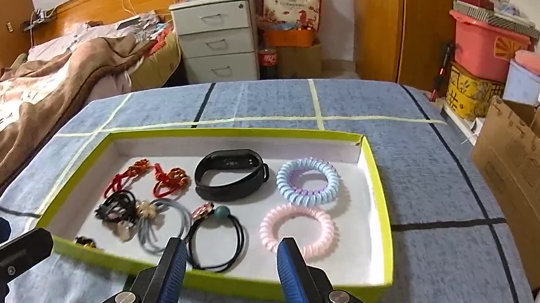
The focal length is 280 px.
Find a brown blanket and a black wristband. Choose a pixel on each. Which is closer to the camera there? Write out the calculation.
Brown blanket: pixel (4, 138), depth ≈ 58.2 cm
Black wristband: pixel (220, 160), depth ≈ 25.8 cm
Depths: 25.8 < 58.2
Closer to the camera: black wristband
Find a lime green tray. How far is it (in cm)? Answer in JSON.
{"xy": [359, 263], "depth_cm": 17.3}
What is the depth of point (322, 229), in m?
0.195
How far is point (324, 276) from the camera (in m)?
0.089
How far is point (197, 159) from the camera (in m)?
0.286
